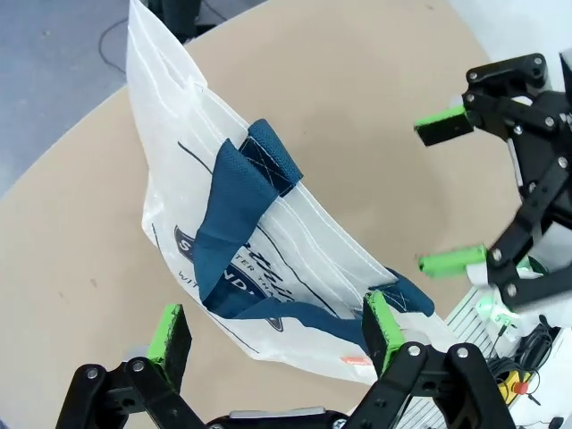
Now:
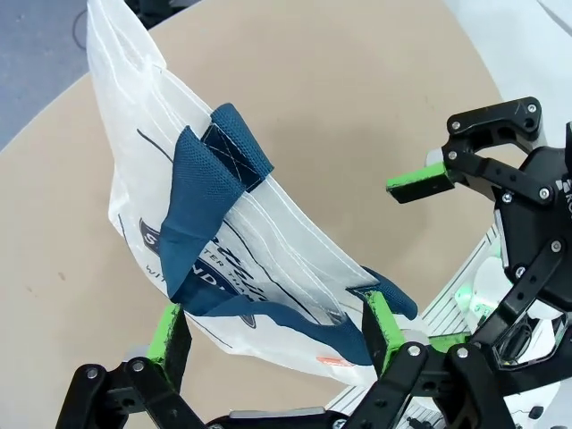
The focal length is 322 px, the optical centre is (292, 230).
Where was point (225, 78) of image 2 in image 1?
[253, 95]
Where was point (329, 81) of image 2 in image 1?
[351, 97]
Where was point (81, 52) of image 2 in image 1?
[109, 68]
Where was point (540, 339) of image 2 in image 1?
[561, 348]
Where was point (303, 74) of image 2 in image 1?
[326, 90]
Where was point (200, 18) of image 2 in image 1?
[227, 37]
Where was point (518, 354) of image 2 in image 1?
[539, 364]
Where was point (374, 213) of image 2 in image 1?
[397, 223]
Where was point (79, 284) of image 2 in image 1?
[112, 289]
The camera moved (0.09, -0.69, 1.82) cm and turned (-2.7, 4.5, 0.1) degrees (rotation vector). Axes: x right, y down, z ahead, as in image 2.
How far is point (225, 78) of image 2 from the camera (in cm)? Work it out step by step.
Match in image 1: (253, 95)
Lens distortion: too large to triangulate
Estimated depth ≈ 39.2 cm
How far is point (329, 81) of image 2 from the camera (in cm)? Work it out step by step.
Match in image 1: (351, 97)
Lens distortion: too large to triangulate
Estimated depth ≈ 43.8 cm
